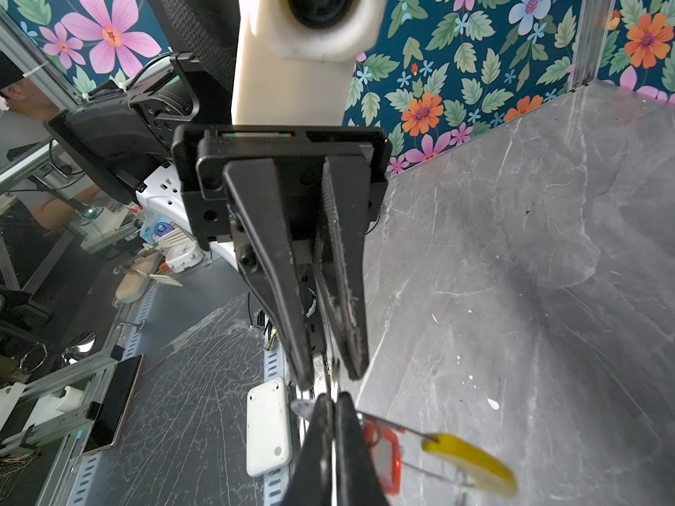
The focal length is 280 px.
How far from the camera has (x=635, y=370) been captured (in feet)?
1.071

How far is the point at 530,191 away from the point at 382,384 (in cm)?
41.5

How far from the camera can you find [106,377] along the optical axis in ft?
2.052

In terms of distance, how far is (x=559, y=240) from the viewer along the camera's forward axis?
0.447m

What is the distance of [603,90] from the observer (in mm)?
608

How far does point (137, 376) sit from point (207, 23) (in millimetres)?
675

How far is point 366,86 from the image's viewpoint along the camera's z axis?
0.623 metres

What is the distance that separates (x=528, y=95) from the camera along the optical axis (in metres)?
0.702

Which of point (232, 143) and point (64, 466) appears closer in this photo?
point (232, 143)

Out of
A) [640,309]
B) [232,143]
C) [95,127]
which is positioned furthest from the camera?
[640,309]

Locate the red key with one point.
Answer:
(384, 456)

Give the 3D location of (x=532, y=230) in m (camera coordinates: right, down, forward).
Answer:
(0.321, -0.036, 0.475)

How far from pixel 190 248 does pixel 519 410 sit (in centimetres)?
76.5

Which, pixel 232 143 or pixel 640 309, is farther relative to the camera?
pixel 640 309

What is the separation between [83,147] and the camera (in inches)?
11.84

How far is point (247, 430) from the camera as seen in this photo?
41.7cm

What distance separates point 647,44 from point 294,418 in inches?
35.27

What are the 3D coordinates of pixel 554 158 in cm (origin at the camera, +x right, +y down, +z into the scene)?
(41.4, -17.0, 54.6)
